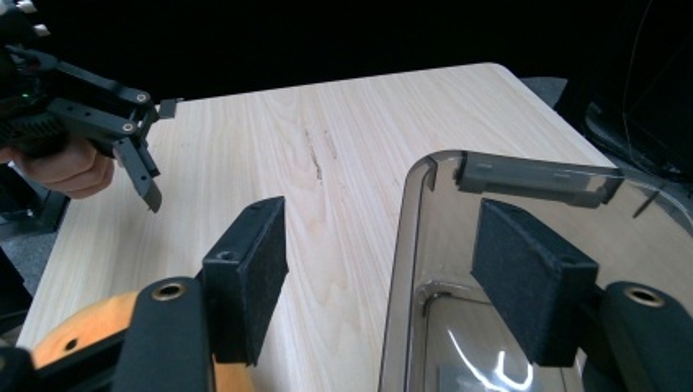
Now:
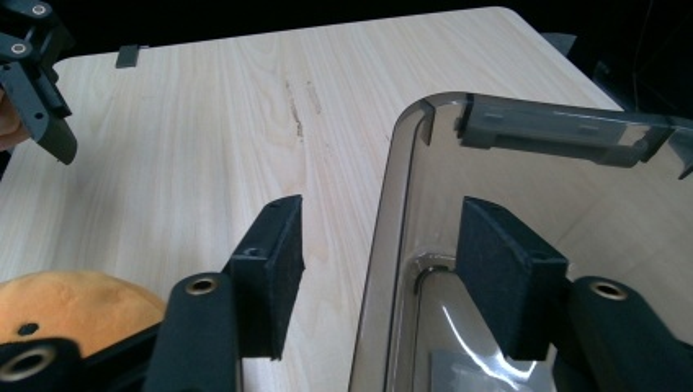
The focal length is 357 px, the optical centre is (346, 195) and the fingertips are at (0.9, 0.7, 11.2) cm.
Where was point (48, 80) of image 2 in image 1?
[144, 149]
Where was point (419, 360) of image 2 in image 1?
[428, 373]
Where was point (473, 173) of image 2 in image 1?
[470, 213]
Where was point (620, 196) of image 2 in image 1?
[591, 230]
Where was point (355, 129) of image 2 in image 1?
[368, 173]
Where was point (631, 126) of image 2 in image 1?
[593, 176]
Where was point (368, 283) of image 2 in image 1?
[391, 299]
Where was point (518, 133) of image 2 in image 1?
[505, 181]
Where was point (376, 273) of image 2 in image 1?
[397, 288]
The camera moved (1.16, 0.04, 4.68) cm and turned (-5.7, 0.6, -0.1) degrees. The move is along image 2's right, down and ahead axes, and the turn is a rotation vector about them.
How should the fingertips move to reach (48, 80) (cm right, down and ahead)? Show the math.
In image 1: (144, 149)
Lens distortion: small
Without the rotation = (144, 149) rotated by (5.7, -0.6, 0.1) degrees = (135, 112)
Parallax in x = 135 − 48 = 87 px
Pixels from centre = 135 − 346 = -211 px
Depth = (focal length × move right − pixels from centre × move ahead) ÷ parallax = (357 × 1.16 − (-211) × 4.68) ÷ 87 = (414.12 − (-987.48)) ÷ 87 = 1401.6 ÷ 87 = 16.1 cm
Right of the camera ≈ -13.6 cm
Down from the camera ≈ -5.3 cm
From the fingertips = (right, down, depth) − fingertips = (-13.6, -5.3, 16.1) − (0.9, 0.7, 11.2) = (-14.5, -6.0, 4.9) cm
Would the fingertips close on that exact spot? no
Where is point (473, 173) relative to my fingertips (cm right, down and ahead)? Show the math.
In image 1: (470, 213)
Lens distortion: small
Without the rotation = (470, 213) rotated by (5.7, -0.6, 0.1) degrees = (466, 178)
Parallax in x = 466 − 473 = -7 px, too small to triangulate
Depth ≈ 20.8 cm
Right of the camera = (x − centre x) × depth ÷ focal length = (473 − 346) × 20.8 ÷ 357 = 7.4 cm
Down from the camera = (y − centre y) × depth ÷ focal length = (173 − 195) × 20.8 ÷ 357 = -1.3 cm
From the fingertips = (right, down, depth) − fingertips = (7.4, -1.3, 20.8) − (0.9, 0.7, 11.2) = (6.5, -2.0, 9.6) cm
Would the fingertips close on that exact spot? no
